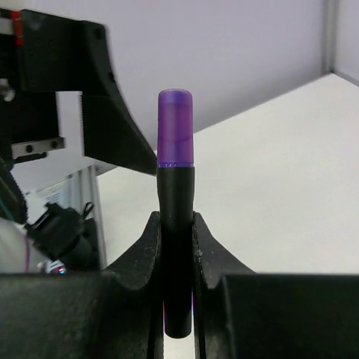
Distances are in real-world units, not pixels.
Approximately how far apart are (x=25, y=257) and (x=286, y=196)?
57.5cm

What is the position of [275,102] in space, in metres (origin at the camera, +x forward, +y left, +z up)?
(0.777, -0.257, 0.205)

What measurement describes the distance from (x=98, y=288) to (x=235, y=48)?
2.596 feet

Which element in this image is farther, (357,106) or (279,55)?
(279,55)

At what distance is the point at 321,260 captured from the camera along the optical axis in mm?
451

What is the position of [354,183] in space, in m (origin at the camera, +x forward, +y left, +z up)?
(0.532, -0.324, -0.006)

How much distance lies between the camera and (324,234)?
1.576 feet

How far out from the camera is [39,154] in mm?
215

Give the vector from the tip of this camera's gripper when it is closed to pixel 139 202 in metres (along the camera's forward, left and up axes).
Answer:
(0.520, 0.091, -0.031)

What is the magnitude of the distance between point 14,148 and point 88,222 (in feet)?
1.593

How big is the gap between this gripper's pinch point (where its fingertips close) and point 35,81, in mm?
132

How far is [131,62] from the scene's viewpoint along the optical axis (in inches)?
26.76

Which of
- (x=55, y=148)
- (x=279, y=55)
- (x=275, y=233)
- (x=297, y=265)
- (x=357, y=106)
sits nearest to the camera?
(x=55, y=148)

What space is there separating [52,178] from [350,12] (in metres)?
0.883

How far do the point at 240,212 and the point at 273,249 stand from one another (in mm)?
99

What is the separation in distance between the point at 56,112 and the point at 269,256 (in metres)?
0.398

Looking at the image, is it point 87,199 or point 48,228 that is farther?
point 87,199

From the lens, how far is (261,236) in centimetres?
51.2

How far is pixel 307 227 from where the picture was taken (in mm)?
499

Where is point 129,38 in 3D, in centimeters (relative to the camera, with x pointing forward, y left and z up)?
(65.5, 11.2, 31.7)

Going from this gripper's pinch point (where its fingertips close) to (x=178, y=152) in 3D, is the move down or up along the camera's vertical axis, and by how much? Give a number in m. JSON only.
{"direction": "up", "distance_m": 0.032}

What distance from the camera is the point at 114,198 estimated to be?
0.705 m

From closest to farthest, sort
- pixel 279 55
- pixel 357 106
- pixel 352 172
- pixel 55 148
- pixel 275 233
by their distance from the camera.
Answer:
pixel 55 148, pixel 275 233, pixel 352 172, pixel 357 106, pixel 279 55

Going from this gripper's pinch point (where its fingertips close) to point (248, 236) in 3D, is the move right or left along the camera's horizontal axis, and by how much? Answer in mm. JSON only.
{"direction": "right", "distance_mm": 123}

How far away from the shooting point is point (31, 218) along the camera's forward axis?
480 millimetres

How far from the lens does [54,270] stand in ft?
1.968

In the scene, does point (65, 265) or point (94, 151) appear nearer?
point (94, 151)
